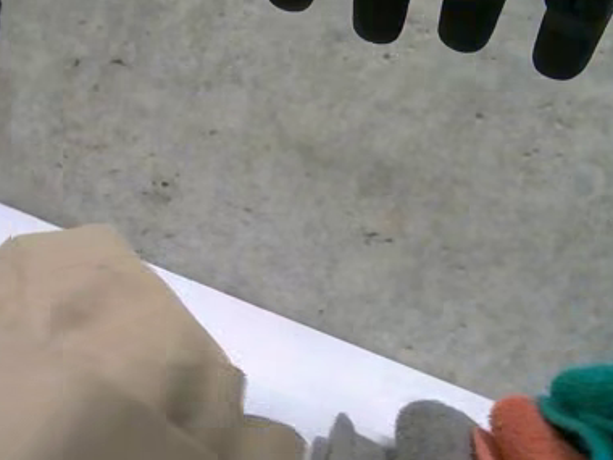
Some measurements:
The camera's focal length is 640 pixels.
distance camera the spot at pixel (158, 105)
Approx. 58.2 cm.
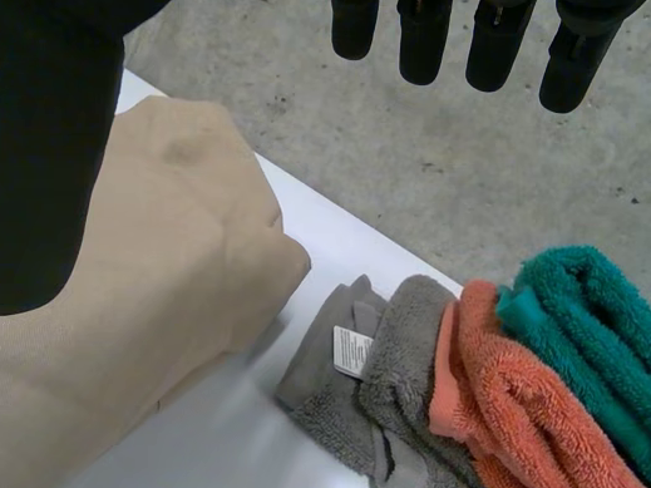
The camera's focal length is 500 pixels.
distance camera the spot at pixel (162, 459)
Approx. 21.7 cm.
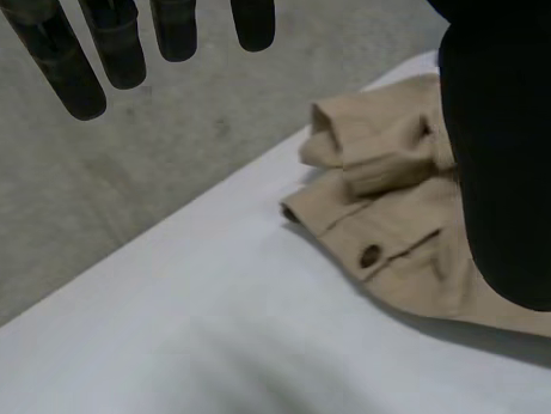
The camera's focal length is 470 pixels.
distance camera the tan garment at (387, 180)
Approx. 41.8 cm.
